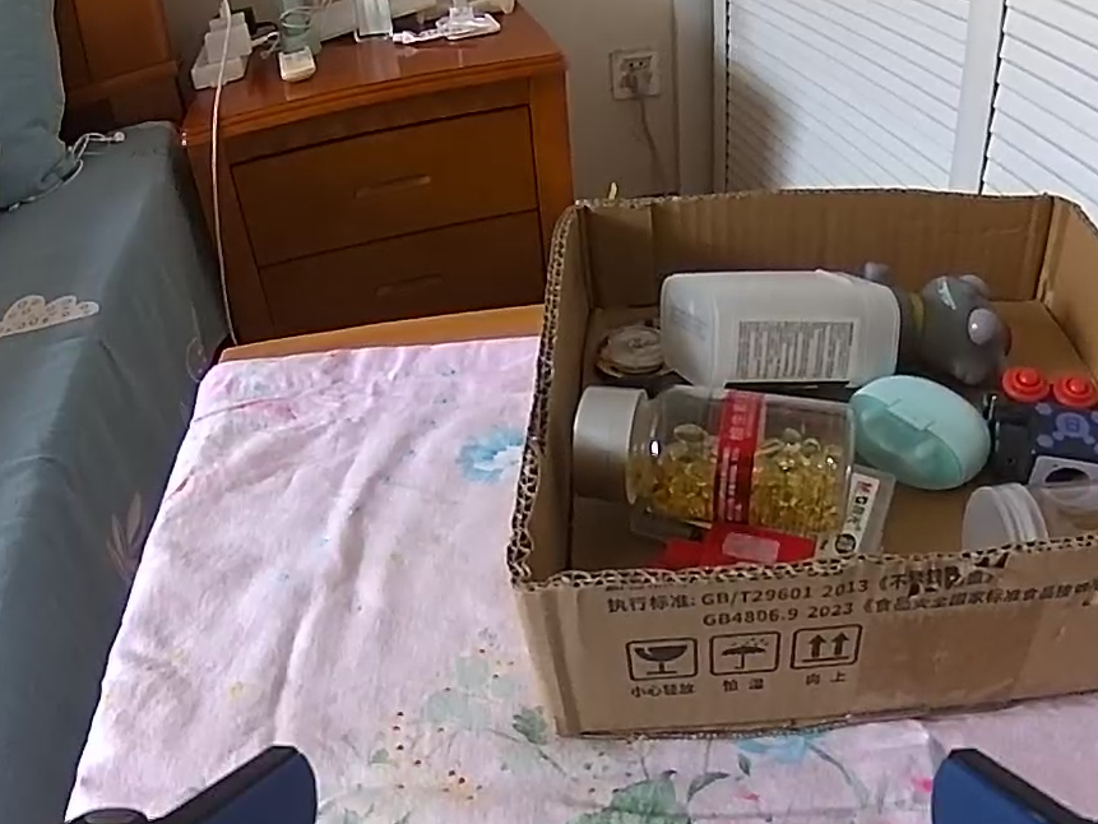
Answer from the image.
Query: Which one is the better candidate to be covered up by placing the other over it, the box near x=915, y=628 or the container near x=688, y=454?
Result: the container
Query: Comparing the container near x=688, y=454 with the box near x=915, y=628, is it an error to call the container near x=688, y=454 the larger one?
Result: yes
